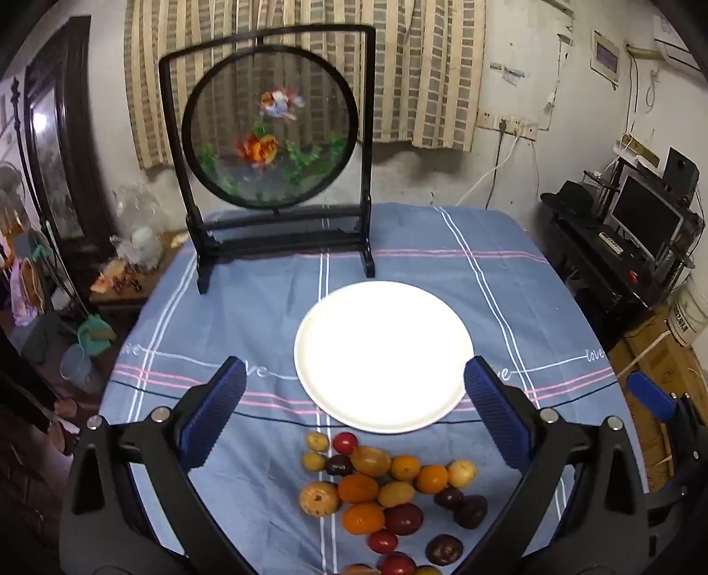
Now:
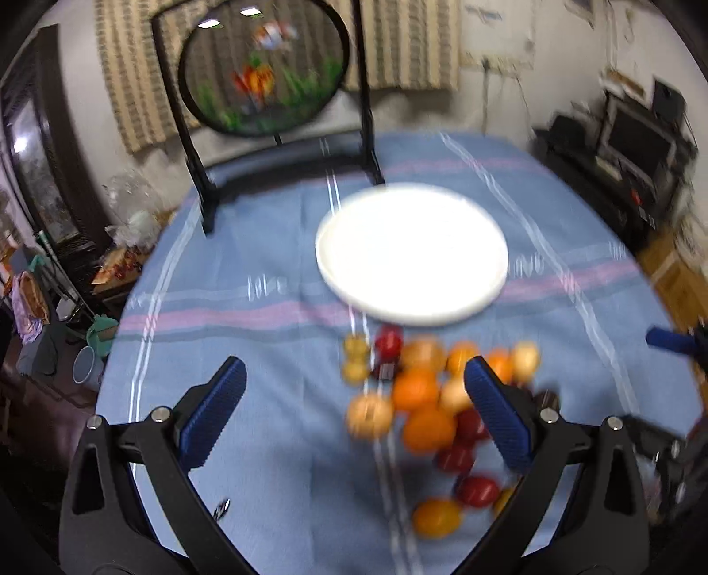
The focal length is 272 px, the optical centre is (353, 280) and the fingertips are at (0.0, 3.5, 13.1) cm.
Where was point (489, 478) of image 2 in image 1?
[406, 560]
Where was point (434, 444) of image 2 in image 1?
[367, 529]
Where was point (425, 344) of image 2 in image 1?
[375, 450]
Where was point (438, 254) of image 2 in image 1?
[407, 360]
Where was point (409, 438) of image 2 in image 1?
[348, 522]
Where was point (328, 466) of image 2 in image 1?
[282, 529]
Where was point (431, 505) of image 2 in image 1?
[359, 567]
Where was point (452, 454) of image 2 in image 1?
[380, 538]
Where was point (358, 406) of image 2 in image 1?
[311, 488]
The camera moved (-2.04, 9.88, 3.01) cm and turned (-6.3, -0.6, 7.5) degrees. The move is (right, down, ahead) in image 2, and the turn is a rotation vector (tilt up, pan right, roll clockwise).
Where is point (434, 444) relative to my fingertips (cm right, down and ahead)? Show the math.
Same point in image 1: (367, 529)
Lens distortion: too large to triangulate
Estimated depth ≈ 18.6 cm
Right of the camera ≈ 6.6 cm
Down from the camera ≈ 13.4 cm
From the fingertips = (right, down, depth) - fingertips = (6.6, 13.4, 18.6) - (0.0, 3.5, 13.1) = (6.6, 9.9, 5.5) cm
Between the fingers? no
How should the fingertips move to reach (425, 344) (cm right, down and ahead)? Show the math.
Same point in image 1: (375, 450)
Lens distortion: too large to triangulate
Estimated depth ≈ 24.4 cm
Right of the camera ≈ 6.7 cm
Down from the camera ≈ 6.0 cm
From the fingertips = (right, down, depth) - fingertips = (6.7, 6.0, 24.4) - (0.0, 3.5, 13.1) = (6.7, 2.5, 11.3) cm
Between the fingers? no
